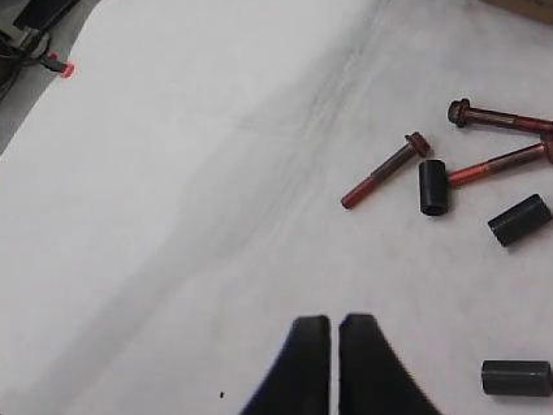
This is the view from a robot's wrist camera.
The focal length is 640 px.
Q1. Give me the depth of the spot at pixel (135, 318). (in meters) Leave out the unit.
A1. 0.521

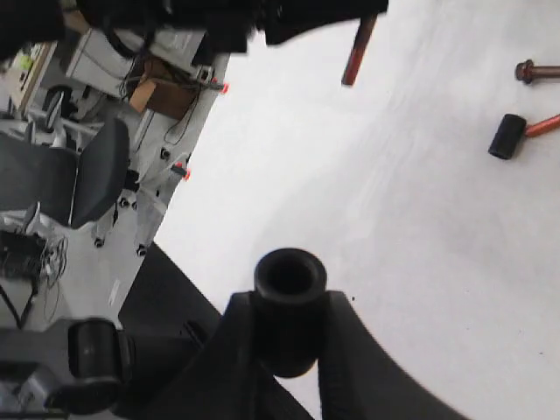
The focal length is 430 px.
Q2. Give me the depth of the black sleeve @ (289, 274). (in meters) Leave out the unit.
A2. 0.108

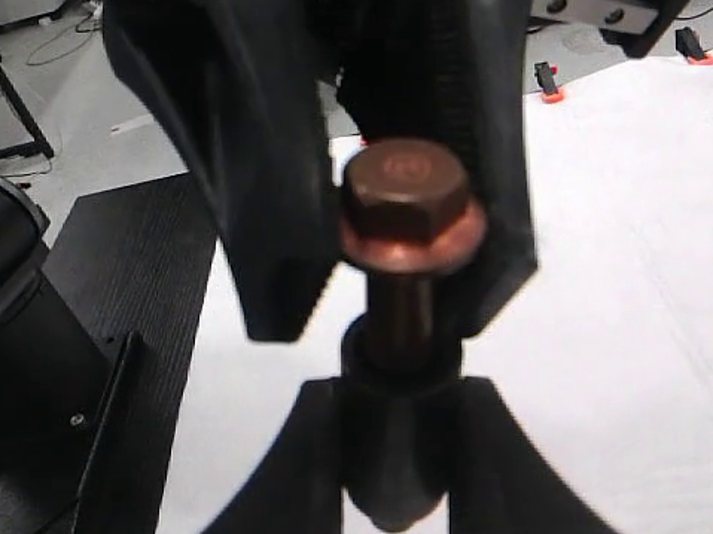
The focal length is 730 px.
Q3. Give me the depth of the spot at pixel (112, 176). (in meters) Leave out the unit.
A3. 2.354

